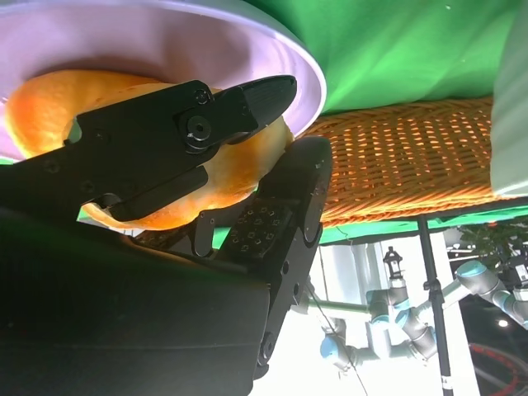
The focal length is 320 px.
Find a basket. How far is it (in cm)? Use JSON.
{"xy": [413, 158], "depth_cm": 24.1}
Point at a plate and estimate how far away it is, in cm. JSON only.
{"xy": [224, 44], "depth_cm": 14.7}
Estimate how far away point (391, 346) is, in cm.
155.6
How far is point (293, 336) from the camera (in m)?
1.782
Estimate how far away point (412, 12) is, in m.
0.147
